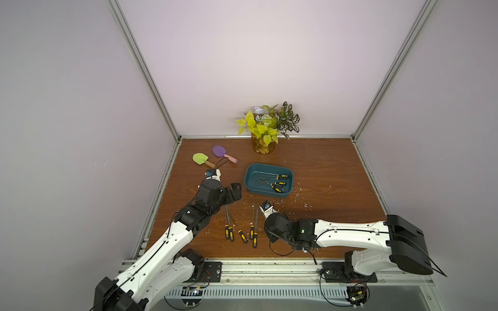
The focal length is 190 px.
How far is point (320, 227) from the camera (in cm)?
54.2
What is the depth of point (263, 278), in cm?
74.2
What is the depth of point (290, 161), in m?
1.112
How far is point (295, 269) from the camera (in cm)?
76.7
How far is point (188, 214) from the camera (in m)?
0.556
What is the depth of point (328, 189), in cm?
99.8
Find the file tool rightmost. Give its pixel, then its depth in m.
(281, 176), 1.010 m
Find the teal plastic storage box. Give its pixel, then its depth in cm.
(271, 182), 100.9 cm
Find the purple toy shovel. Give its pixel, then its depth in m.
(219, 151), 1.171 m
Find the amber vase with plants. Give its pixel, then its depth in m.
(263, 139), 0.965 m
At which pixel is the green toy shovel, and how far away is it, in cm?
(200, 158), 113.4 cm
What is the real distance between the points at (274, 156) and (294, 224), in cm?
58.8
